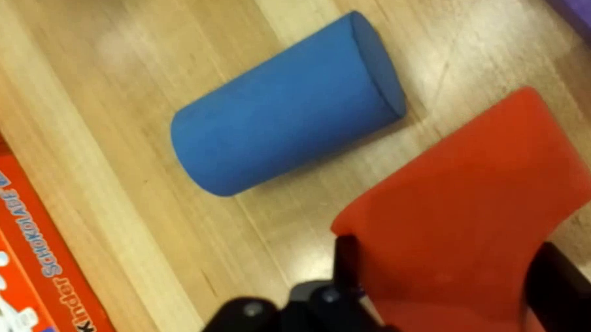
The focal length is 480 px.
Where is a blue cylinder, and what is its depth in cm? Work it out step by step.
Pixel: (287, 104)
Endpoints: (187, 173), (390, 57)
Size in the image = sqrt((390 - 187)^2 + (173 - 57)^2) = 234 px
Physical size ≈ 8.2 cm
Distance from the camera = focal length * physical size / size in the image = 480 * 8.2 / 234 = 16.8 cm
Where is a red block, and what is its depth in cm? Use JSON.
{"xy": [477, 169], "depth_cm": 14.6}
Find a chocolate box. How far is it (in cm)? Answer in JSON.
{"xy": [27, 261], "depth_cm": 21.9}
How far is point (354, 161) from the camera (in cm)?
19.1
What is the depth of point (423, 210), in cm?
14.9
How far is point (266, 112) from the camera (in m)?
0.156
